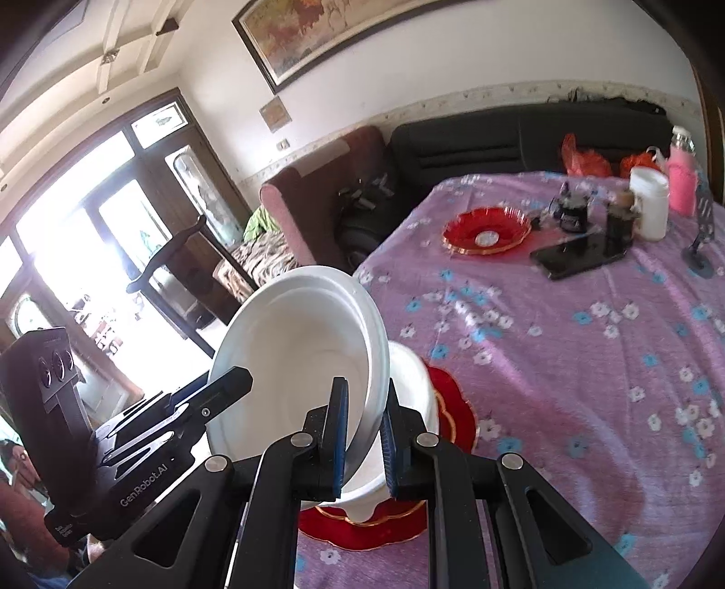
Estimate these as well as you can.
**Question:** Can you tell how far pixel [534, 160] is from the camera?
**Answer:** 1102mm

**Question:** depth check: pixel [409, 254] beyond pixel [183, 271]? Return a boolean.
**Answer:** false

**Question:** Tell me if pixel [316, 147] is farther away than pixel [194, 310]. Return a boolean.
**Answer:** false

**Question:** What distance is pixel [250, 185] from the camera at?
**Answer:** 3004mm

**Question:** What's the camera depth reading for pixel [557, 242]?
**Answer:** 388mm

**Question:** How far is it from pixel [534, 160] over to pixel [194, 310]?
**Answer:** 3323mm

